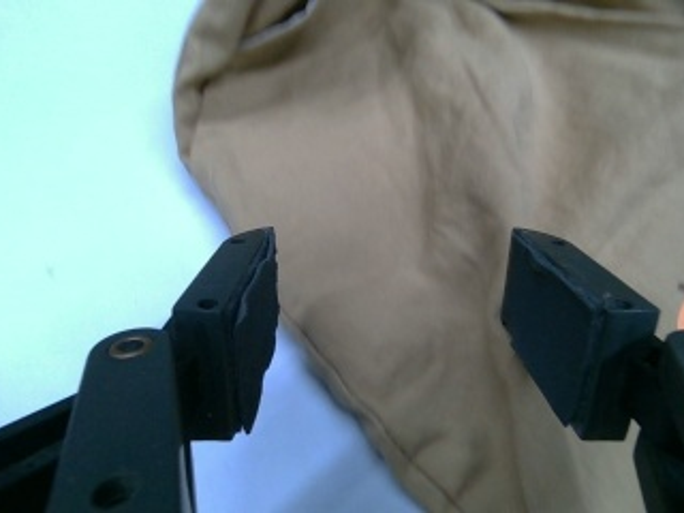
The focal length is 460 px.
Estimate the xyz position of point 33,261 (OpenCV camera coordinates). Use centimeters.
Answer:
(-9.3, 0.2, 14.2)

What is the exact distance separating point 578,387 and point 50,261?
0.145 m

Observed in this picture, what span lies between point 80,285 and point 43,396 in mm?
32

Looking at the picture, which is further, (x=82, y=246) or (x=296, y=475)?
(x=82, y=246)

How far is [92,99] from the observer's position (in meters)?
0.175

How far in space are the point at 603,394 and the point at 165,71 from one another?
7.13 inches

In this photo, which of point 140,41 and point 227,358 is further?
point 140,41

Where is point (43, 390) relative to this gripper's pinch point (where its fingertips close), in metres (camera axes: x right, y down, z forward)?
(-0.093, 0.029, 0.011)

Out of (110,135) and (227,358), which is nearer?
(227,358)

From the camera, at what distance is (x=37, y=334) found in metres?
0.131

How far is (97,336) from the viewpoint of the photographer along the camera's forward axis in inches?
5.13

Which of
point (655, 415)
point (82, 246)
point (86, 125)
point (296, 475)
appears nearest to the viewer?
point (655, 415)

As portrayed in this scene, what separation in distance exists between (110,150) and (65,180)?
0.69 inches

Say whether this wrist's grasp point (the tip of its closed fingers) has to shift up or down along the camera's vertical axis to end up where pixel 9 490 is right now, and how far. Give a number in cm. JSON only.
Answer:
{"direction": "down", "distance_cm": 2.3}

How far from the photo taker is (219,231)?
145mm

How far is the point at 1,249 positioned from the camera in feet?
0.473

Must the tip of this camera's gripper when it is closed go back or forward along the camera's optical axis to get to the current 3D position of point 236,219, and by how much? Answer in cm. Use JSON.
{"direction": "forward", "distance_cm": 3.0}

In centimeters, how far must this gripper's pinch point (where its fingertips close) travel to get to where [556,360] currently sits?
4.0

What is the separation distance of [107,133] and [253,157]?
53 millimetres

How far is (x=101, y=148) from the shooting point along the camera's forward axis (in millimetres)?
163

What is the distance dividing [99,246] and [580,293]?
0.437 ft

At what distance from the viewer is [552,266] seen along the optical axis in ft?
0.284

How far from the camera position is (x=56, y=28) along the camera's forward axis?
0.641ft

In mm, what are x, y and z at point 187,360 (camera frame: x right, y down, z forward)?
(-24, 16, 74)

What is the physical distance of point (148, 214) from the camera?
0.149m

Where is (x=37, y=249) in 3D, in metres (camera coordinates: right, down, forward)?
(-0.093, -0.002, 0.144)

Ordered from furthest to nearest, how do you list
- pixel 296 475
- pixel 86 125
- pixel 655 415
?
pixel 86 125
pixel 296 475
pixel 655 415
